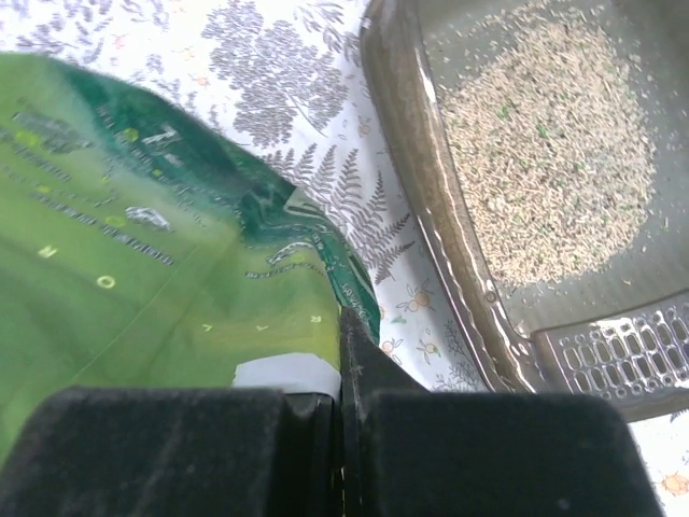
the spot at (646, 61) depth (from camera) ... 0.345 m
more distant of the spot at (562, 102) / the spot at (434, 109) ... the spot at (562, 102)
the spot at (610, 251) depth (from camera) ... 0.345 m
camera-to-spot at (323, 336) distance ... 0.114 m
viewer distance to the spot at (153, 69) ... 0.391 m
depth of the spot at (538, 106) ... 0.345 m
